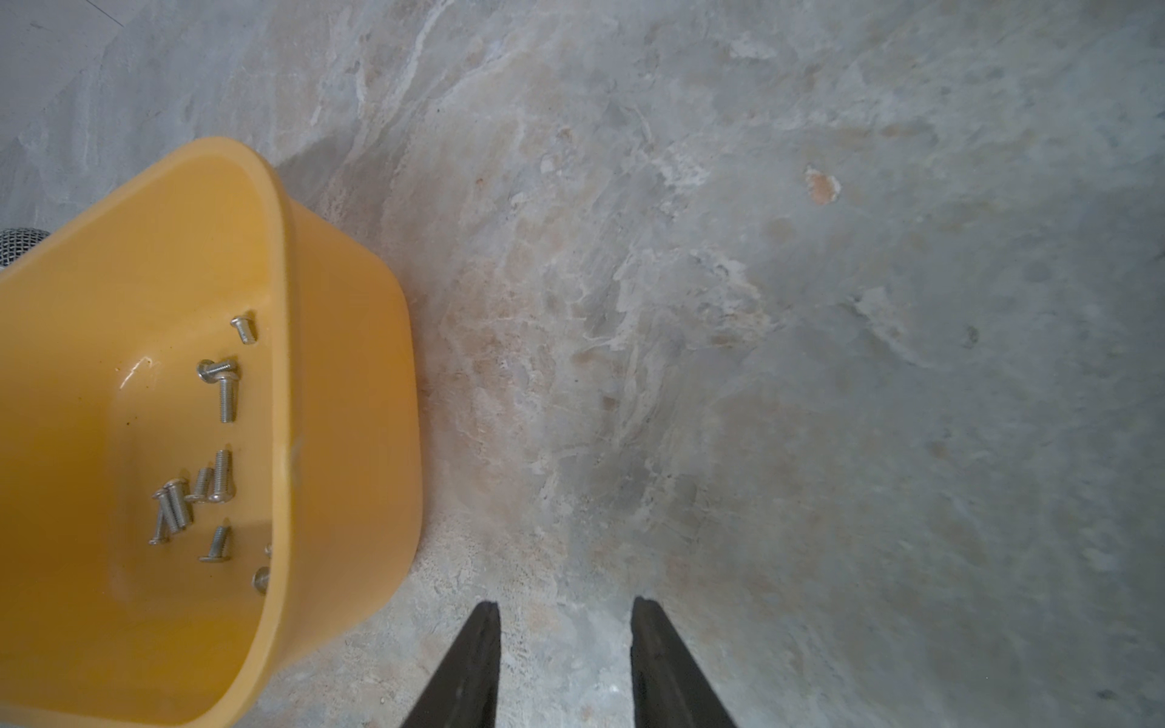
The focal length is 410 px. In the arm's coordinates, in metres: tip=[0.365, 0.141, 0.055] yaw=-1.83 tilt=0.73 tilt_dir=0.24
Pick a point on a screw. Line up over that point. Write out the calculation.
Screw: at (216, 554)
Going straight down, the gripper lands at: (617, 573)
Offset right in the image ≈ -0.203 m
Offset up in the image ≈ -0.010 m, ignoring height (the point only appears above the landing spot because of the viewpoint)
Image right, in the arm's axes = (cos(yaw), sin(yaw)) = (cos(-1.83), sin(-1.83)) = (-0.256, -0.967)
Image up, in the arm's axes = (-sin(yaw), cos(yaw)) = (0.967, -0.256)
Move = offset right × image right + offset up × image up = -0.203 × (-0.256, -0.967) + (-0.010) × (0.967, -0.256) = (0.042, 0.199) m
Goal = tip + move = (0.365, 0.141) + (0.042, 0.199) = (0.407, 0.340) m
Length of the move = √(0.042² + 0.199²) = 0.203 m
Lined up before the move (within 0.02 m)? 0.203 ≥ 0.02, so no
